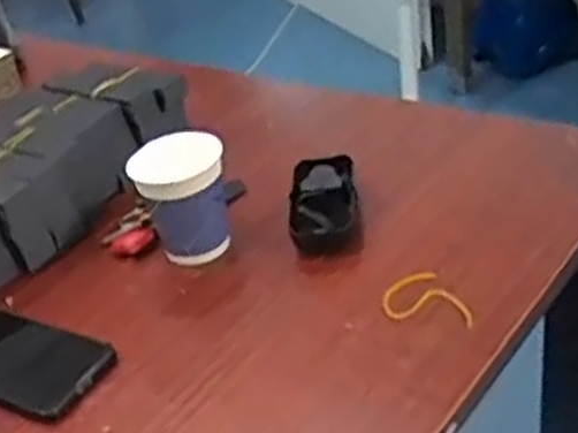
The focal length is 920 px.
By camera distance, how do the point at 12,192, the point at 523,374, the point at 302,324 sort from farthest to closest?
the point at 523,374 > the point at 12,192 > the point at 302,324

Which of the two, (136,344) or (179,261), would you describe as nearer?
(136,344)

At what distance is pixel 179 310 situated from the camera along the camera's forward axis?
27.96 inches

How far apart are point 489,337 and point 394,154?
0.785 feet

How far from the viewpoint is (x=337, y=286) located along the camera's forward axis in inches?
27.62

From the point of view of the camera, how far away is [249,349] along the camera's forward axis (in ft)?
2.143

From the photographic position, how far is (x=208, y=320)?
69.4 centimetres

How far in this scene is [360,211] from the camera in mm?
760

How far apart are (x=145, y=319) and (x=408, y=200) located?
0.770 ft

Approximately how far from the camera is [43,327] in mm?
691

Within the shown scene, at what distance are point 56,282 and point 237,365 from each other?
204 mm

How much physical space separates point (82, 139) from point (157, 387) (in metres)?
0.270

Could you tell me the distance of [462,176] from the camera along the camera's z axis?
76.5 cm

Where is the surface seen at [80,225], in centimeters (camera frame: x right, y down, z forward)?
(-18.4, 0.8, 80.9)

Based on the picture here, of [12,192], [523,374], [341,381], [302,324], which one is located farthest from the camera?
[523,374]

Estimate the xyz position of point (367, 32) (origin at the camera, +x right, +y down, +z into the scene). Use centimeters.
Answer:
(24.4, -56.8, 290.4)

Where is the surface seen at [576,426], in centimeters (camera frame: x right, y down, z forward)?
(31.0, 22.7, 99.4)

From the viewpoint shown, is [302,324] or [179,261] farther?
[179,261]

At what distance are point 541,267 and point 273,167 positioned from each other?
0.925 feet

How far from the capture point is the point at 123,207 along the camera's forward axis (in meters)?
0.825

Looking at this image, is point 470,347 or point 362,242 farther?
point 362,242

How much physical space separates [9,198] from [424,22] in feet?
6.586

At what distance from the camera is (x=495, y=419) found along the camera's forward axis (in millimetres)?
1329
